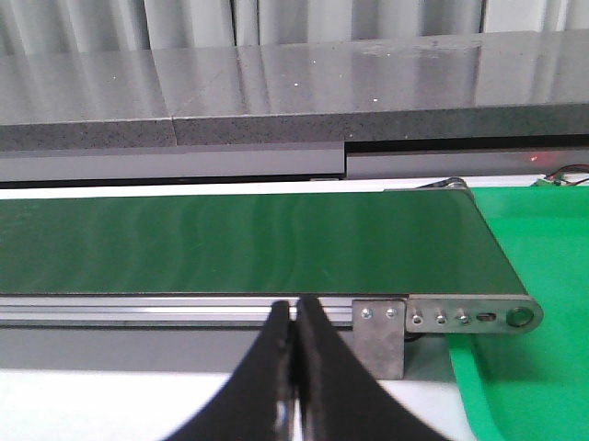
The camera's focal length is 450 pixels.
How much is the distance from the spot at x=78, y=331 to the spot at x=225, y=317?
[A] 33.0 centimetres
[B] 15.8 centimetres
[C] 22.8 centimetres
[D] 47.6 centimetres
[B]

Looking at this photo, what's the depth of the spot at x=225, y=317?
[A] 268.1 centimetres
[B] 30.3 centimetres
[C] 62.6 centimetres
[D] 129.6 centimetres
[B]

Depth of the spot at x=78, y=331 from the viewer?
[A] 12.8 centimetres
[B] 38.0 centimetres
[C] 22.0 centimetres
[B]

